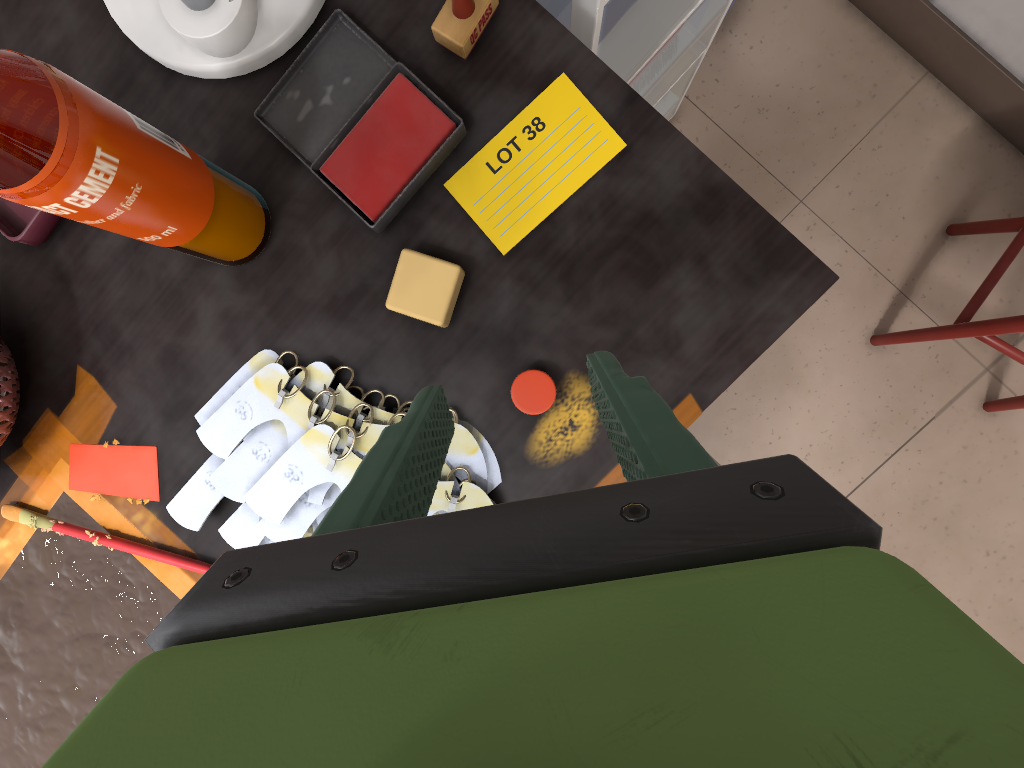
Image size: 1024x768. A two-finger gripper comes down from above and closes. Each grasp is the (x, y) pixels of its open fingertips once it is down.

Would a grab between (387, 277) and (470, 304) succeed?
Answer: Yes

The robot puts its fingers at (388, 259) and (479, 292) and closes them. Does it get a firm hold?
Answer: Yes

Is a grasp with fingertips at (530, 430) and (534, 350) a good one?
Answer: Yes

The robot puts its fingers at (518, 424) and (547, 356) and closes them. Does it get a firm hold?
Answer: Yes

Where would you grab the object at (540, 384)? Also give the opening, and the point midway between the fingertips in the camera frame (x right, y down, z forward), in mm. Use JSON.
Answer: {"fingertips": [[503, 373], [564, 408]], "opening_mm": 57, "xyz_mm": [18, 6, 329]}

